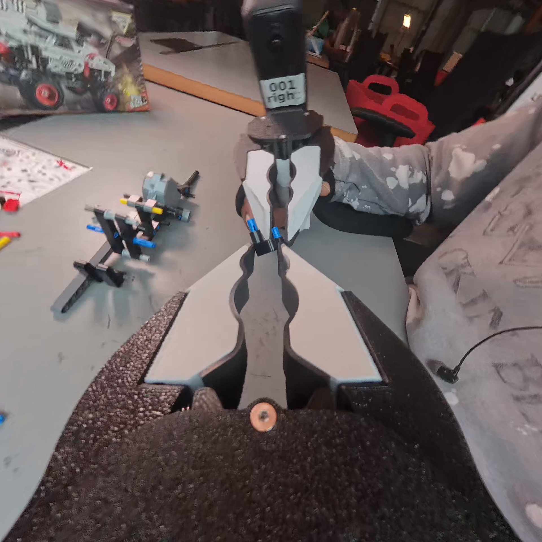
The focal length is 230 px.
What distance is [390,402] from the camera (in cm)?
5.8

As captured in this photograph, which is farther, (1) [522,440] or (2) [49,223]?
(2) [49,223]

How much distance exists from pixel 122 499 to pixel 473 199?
0.426 metres

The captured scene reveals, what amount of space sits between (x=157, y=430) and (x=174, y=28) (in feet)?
13.435

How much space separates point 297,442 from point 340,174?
339 mm

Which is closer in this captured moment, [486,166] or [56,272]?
[56,272]

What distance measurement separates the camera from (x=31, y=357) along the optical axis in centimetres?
15.7

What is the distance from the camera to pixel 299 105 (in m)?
0.228

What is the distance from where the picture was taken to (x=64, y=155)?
1.009 ft

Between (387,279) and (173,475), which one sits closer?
(173,475)

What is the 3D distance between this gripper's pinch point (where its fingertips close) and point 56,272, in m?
0.195

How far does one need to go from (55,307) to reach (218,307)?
169 millimetres

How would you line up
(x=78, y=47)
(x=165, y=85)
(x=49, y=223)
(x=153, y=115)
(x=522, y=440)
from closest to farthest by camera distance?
(x=522, y=440) → (x=49, y=223) → (x=78, y=47) → (x=153, y=115) → (x=165, y=85)

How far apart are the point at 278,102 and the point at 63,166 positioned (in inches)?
11.24

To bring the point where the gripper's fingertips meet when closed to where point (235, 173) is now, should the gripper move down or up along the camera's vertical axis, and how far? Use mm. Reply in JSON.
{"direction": "up", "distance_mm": 151}

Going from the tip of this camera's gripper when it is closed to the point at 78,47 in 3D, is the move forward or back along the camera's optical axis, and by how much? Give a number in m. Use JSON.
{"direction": "forward", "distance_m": 0.187}

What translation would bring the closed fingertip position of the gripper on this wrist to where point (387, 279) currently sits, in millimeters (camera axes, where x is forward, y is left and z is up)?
(150, -155, -26)

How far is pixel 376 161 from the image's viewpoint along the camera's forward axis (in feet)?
1.083

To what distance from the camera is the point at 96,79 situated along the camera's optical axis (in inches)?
14.74

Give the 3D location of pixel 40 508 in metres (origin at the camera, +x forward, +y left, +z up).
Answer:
(0.041, 0.041, -0.043)

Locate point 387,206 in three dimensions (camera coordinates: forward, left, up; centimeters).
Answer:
(36.0, -18.4, 10.3)

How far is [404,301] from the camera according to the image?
0.284 metres

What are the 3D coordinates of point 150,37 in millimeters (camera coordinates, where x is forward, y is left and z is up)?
(748, 396, 766)

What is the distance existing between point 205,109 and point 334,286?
62.0 cm

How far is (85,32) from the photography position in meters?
0.336

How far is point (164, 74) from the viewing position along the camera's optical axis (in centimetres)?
55.9

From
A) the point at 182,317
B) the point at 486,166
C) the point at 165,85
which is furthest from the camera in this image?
the point at 165,85
